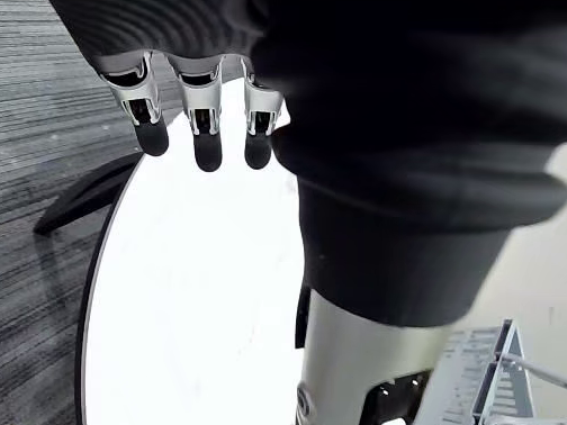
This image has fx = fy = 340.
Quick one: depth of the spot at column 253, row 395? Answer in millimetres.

364 mm

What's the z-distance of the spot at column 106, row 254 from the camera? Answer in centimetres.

26.7 cm

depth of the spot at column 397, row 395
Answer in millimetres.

70 mm

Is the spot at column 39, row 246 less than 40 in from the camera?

yes

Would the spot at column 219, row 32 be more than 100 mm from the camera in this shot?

no

